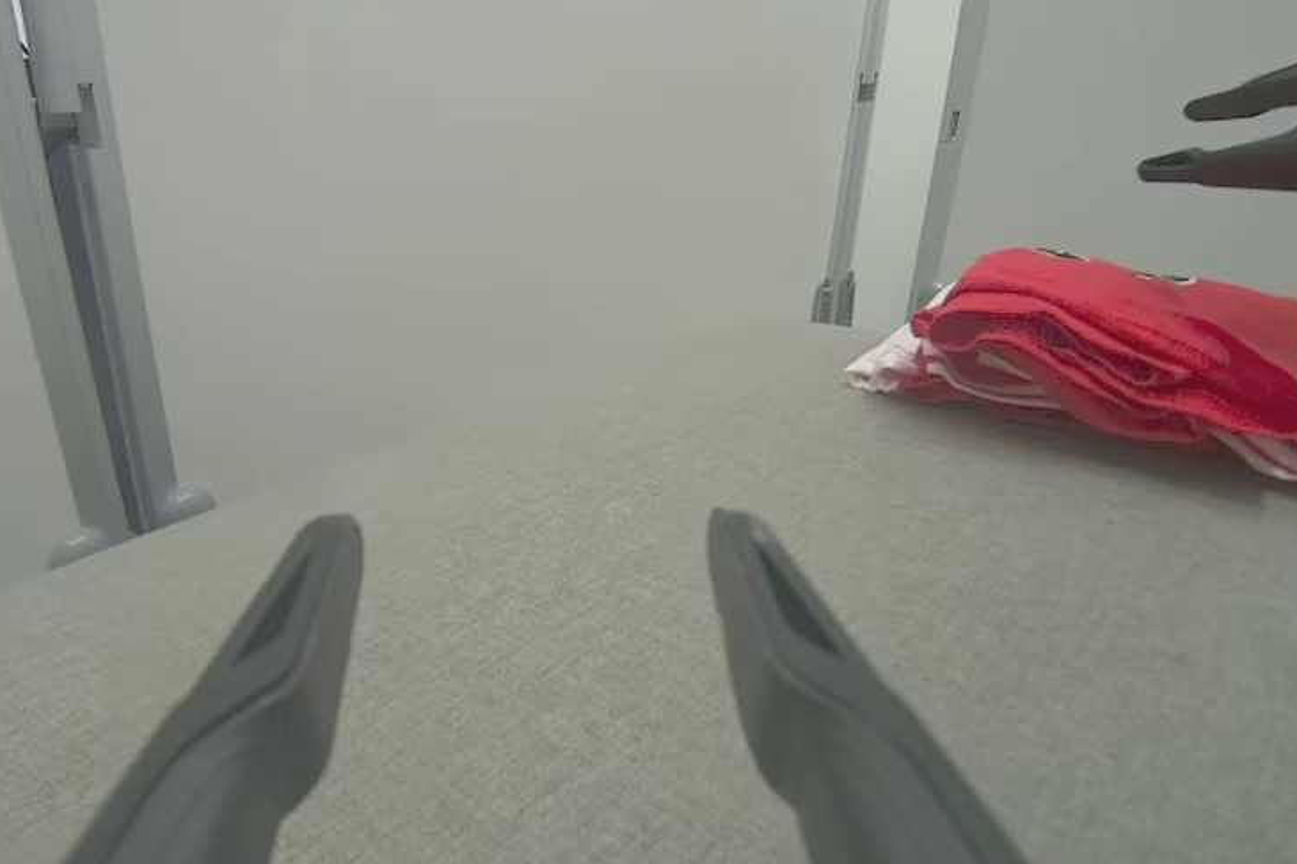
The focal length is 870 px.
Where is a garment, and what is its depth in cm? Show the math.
Position in the image: (1118, 349)
Edges: (1128, 440), (1166, 275)
Apparent size = √((1166 − 1128)² + (440 − 275)²) = 169 px
Actual size ≈ 6.5 cm
Depth = focal length × actual size / apparent size = 870 × 6.5 / 169 = 33.5 cm
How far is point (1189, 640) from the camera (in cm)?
23.1
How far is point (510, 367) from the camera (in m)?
0.799
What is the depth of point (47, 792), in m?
0.179
